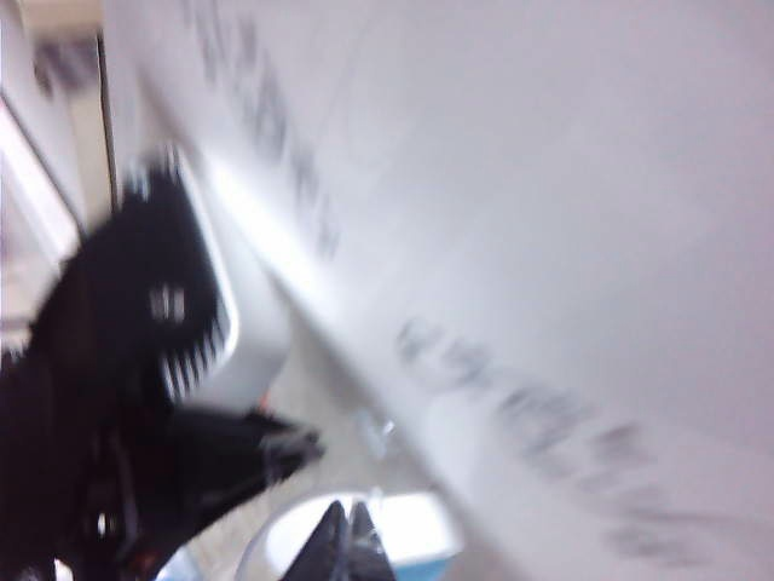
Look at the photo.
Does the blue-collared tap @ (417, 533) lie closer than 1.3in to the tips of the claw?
No.
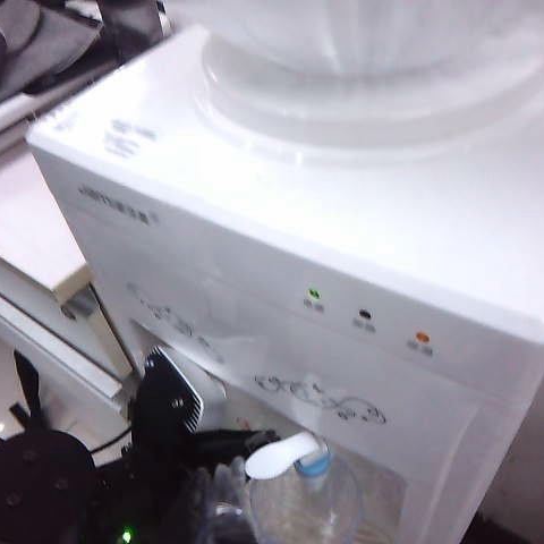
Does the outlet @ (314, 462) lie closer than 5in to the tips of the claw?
No.
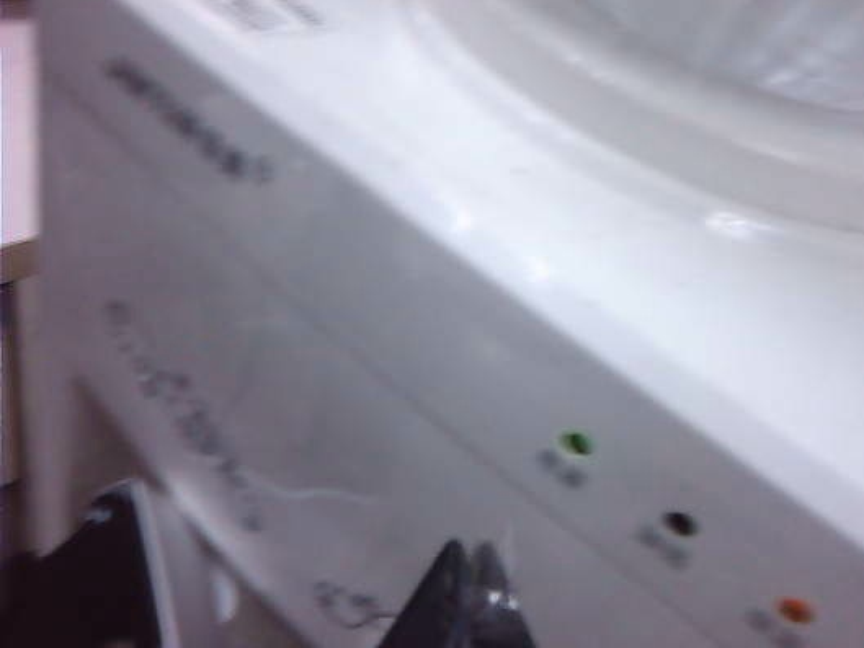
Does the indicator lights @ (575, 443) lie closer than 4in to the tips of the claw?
Yes.
